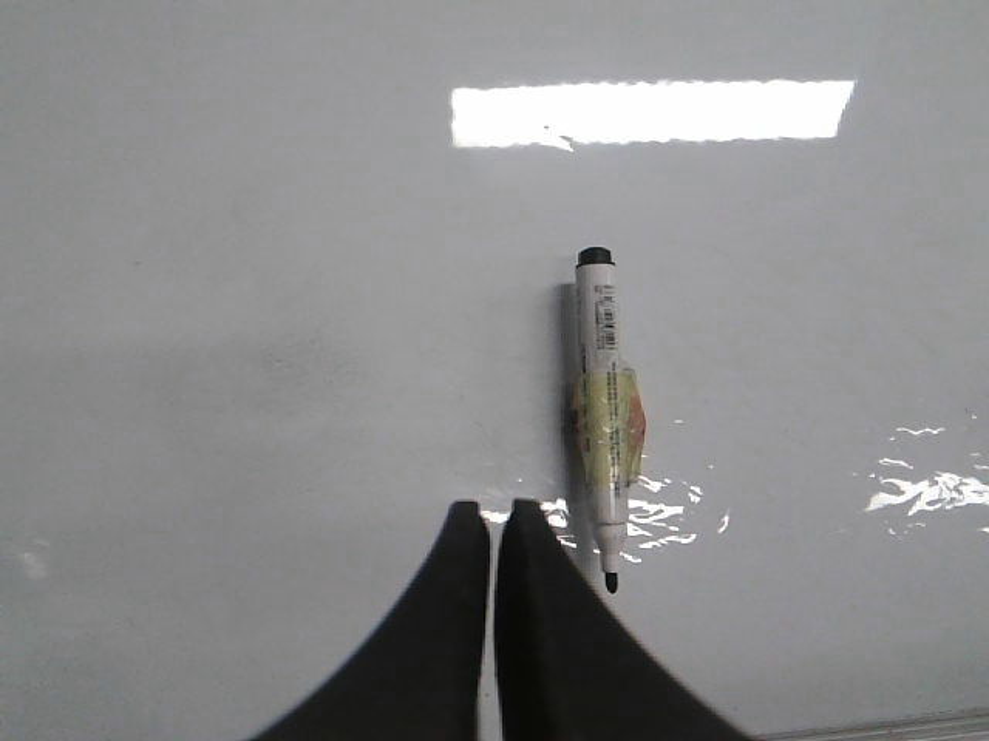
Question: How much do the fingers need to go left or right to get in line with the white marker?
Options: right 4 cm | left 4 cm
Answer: right 4 cm

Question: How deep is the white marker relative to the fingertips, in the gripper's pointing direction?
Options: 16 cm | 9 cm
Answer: 16 cm

